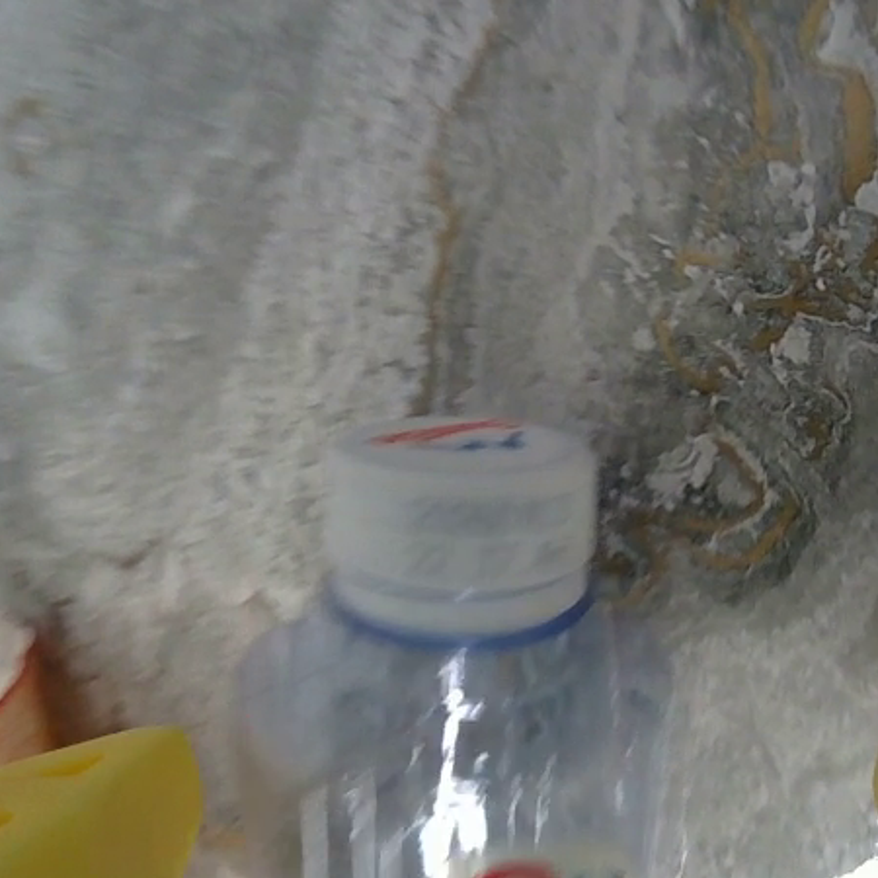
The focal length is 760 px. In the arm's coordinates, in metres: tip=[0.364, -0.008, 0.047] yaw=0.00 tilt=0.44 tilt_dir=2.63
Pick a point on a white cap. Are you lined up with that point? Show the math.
White cap: pixel (459, 514)
Spot straight below the gripper: (584, 687)
Offset right in the picture ≈ -0.012 m
Offset up in the picture ≈ 0.029 m
Picture right, in the arm's axes = (cos(yaw), sin(yaw)) = (cos(0.00), sin(0.00)) = (1.000, 0.000)
Picture up, in the arm's axes = (-sin(yaw), cos(yaw)) = (0.000, 1.000)
Move = offset right × picture right + offset up × picture up = -0.012 × (1.000, 0.000) + 0.029 × (0.000, 1.000) = (-0.012, 0.029) m
Goal = tip + move = (0.364, -0.008) + (-0.012, 0.029) = (0.352, 0.021) m
Distance to move = √((-0.012)² + 0.029²) = 0.031 m
Lined up (within 0.02 m)? 0.031 ≥ 0.02, so no
